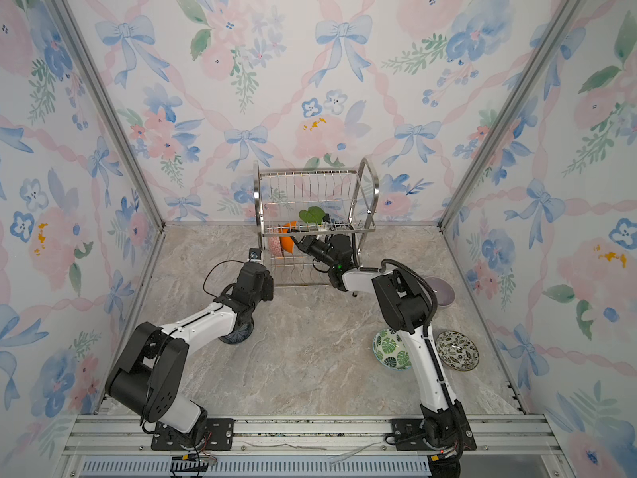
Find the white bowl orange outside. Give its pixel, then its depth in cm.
(287, 242), 99.6 cm
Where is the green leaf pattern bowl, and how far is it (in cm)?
(388, 347), 89.6 cm
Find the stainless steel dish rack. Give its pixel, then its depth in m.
(290, 206), 1.208 m
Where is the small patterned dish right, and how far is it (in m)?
(456, 351), 0.884 m
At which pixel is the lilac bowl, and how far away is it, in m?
(445, 295), 0.969 m
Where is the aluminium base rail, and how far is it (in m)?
(518, 436), 0.770 m
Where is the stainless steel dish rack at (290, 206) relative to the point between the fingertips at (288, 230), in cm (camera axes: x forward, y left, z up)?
21.1, -1.0, 11.2
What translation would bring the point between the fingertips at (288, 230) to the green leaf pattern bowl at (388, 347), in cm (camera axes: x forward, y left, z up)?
-10.0, -30.1, -36.0
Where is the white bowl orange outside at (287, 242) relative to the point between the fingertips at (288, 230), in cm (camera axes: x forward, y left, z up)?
-0.1, 0.3, -4.1
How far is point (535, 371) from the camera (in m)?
0.812
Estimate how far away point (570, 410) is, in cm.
71.1
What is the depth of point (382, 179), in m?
1.114
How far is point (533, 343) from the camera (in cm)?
82.7
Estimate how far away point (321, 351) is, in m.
0.898
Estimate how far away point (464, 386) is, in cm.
83.7
